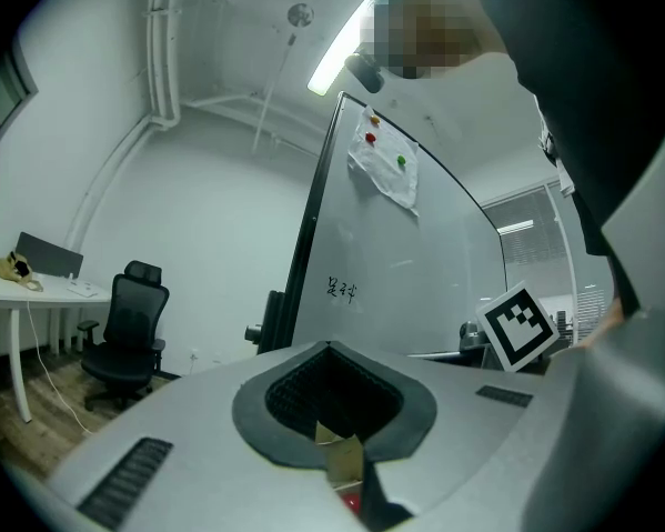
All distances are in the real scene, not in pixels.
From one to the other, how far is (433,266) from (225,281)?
183.5 centimetres

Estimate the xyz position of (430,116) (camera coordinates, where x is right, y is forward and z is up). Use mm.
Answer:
(1346, 1620, 2038)

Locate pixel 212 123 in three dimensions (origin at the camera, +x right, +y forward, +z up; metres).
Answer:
(-1.716, 1.626, 2.027)

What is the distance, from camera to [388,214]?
0.314 m

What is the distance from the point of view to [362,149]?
0.319 m

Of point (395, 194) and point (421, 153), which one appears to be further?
point (421, 153)

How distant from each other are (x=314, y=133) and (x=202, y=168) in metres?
1.621

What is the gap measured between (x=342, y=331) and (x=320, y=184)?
0.755ft

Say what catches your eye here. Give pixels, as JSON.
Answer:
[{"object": "cardboard box", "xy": [340, 455]}]

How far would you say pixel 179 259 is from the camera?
1.345 meters

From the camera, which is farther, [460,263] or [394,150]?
[460,263]

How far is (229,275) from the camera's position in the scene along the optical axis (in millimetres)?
1614

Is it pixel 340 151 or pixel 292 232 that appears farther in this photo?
pixel 292 232

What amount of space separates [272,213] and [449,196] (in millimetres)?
1929

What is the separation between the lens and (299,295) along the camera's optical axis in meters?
0.212

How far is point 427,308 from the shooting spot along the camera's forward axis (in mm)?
325

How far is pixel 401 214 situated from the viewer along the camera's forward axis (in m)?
0.333

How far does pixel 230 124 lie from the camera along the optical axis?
1.775 meters
